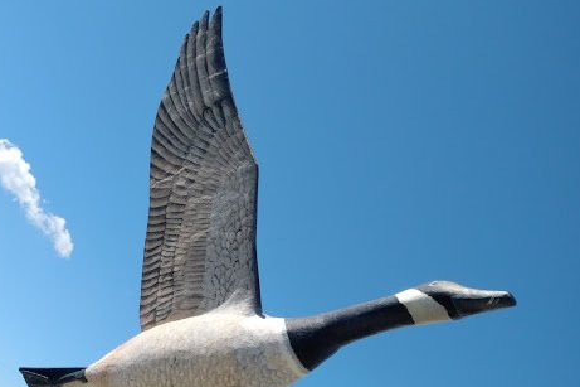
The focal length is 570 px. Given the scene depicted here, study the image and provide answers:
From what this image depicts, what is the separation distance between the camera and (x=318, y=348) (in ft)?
16.7

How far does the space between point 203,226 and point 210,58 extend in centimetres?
206

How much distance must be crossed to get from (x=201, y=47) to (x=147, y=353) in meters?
3.70

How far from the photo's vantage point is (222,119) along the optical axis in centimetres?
650

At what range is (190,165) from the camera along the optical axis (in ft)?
21.5

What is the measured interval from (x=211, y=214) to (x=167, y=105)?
5.58ft

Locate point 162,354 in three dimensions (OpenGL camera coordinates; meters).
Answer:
(-1.23, -1.54, -5.38)

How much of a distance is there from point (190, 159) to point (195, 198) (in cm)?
51

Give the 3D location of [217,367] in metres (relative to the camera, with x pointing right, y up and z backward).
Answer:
(-0.66, -1.56, -5.09)

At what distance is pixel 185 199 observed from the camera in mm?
6429

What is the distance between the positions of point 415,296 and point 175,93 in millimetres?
3840

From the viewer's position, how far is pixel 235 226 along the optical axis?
5975mm

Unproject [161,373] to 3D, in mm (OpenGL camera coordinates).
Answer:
(-1231, -1716, -5346)

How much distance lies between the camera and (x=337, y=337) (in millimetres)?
5142

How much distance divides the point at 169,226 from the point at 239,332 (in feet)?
5.95

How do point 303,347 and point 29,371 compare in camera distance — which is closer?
point 303,347

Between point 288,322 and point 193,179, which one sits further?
point 193,179

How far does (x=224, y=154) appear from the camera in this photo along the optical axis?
637cm

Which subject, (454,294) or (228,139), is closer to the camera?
(454,294)

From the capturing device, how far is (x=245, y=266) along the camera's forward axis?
5797mm

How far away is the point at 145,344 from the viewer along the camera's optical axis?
220 inches
